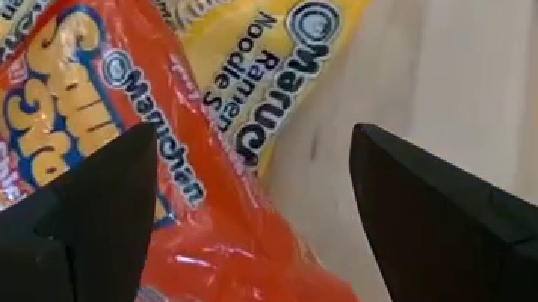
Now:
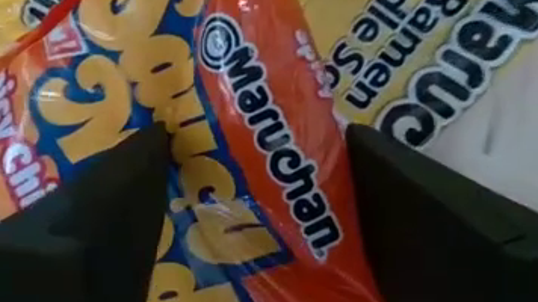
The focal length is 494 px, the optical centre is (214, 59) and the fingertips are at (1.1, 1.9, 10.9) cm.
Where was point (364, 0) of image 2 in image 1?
[219, 63]
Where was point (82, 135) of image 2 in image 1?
[29, 136]
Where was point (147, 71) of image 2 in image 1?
[63, 89]
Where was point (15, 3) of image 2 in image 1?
out of view
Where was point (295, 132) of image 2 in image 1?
[172, 125]
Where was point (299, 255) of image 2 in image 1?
[181, 207]
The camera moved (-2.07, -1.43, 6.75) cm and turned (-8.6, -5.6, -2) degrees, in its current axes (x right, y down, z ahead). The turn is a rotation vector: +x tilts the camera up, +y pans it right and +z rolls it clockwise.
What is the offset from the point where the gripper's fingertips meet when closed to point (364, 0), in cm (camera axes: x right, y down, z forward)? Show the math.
Same point in image 1: (219, 63)
Lens distortion: small
With the camera's turn undone = (219, 63) rotated by (8.6, 5.6, 2) degrees = (269, -11)
Disparity in x = 269 - 364 = -95 px
Pixels from centre = 269 - 214 = 55 px
Depth = (focal length · move right - pixels from centre · move ahead) / disparity = (494 · (-2.07) - 55 · 6.75) / (-95) = (-1022.58 - 371.25) / (-95) = -1393.83 / (-95) = 14.7 cm
Right of the camera = (x - centre x) · depth / focal length = (364 - 214) · 14.7 / 494 = 4.5 cm
Down from the camera = (y - centre y) · depth / focal length = (0 - 59) · 14.7 / 494 = -1.8 cm
From the fingertips = (right, down, depth) - fingertips = (4.5, -1.8, 14.7) - (1.1, 1.9, 10.9) = (3.4, -3.7, 3.8) cm
Between the fingers? no
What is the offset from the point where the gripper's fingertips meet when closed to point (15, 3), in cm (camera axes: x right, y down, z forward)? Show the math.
Same point in image 1: out of view, so can't triangulate
Depth by eye ≈ 16.4 cm
Right of the camera = (x - centre x) · depth / focal length = (15 - 214) · 16.4 / 494 = -6.6 cm
Down from the camera = (y - centre y) · depth / focal length = (3 - 59) · 16.4 / 494 = -1.9 cm
From the fingertips = (right, down, depth) - fingertips = (-6.6, -1.9, 16.4) - (1.1, 1.9, 10.9) = (-7.7, -3.8, 5.5) cm
Between the fingers? no
